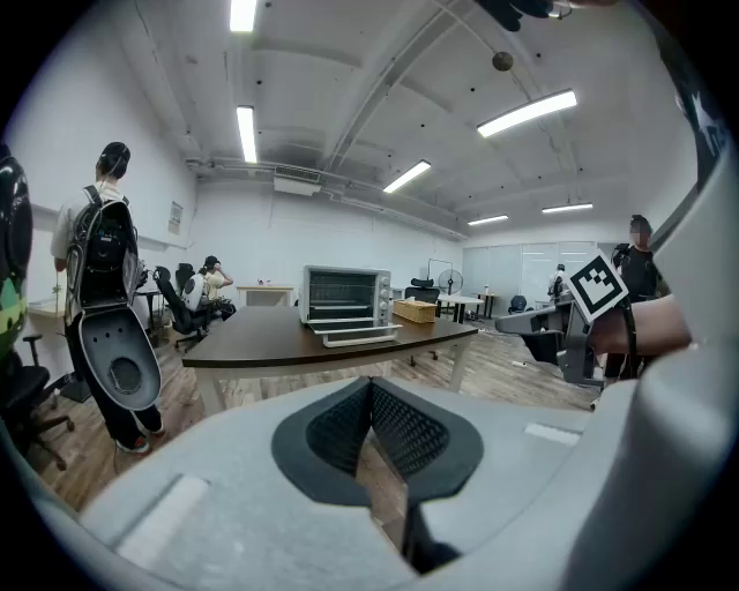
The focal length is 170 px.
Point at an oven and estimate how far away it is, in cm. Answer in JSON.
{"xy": [365, 316], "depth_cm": 86.3}
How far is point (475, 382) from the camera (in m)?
1.538
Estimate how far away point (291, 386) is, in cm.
145.0
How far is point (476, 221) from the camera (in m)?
4.840
